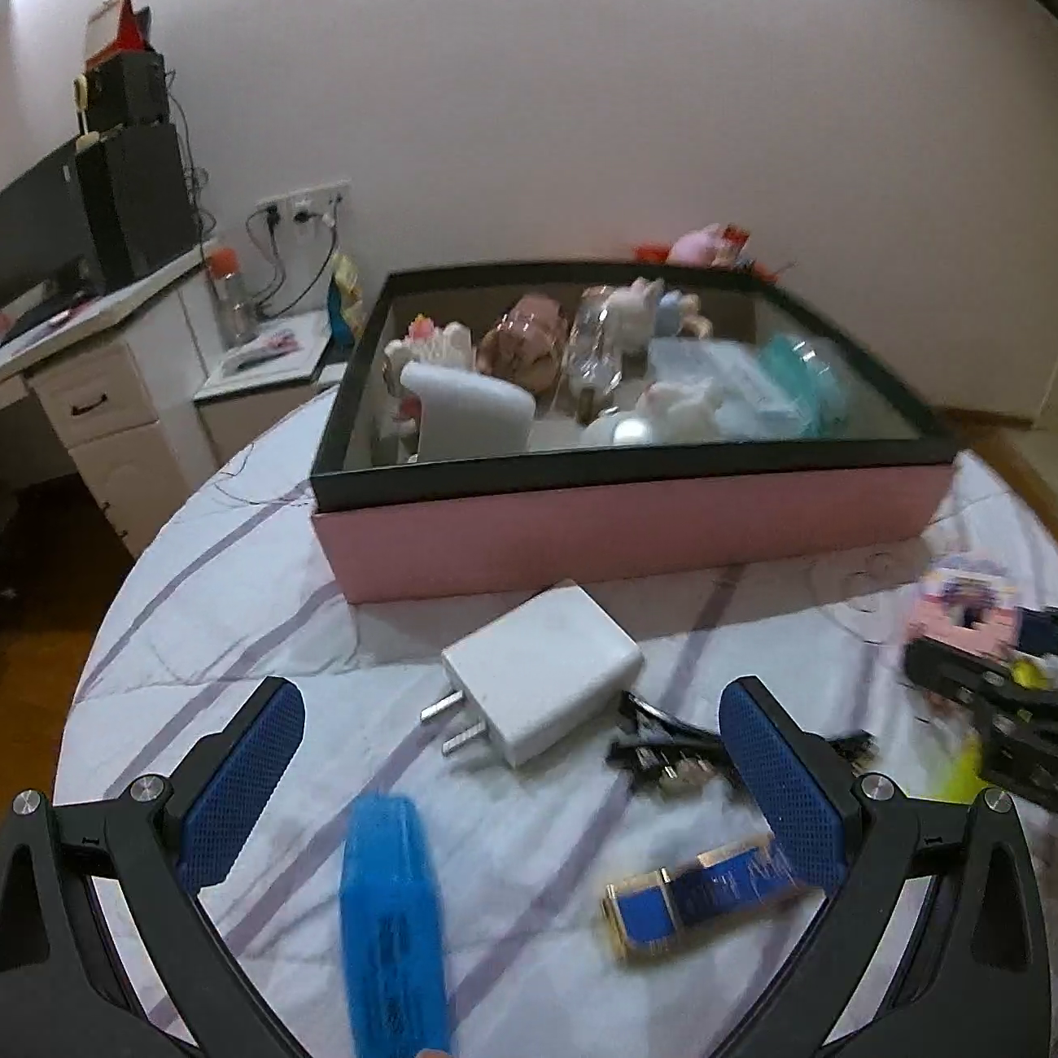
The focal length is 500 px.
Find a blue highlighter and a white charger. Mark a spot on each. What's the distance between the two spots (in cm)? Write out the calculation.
Blue highlighter: at (390, 912), depth ~ 9.5 cm
White charger: at (539, 670), depth ~ 13.8 cm
Difference in the image plane ~ 6.6 cm
Depth difference = 13.8 - 9.5 = 4.3 cm
Distance = sqrt(difference in the image plane**2 + depth difference**2) = sqrt(6.6**2 + 4.3**2) = 7.9 cm
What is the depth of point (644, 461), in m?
0.148
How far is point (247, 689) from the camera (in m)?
0.151
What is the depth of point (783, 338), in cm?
22.3
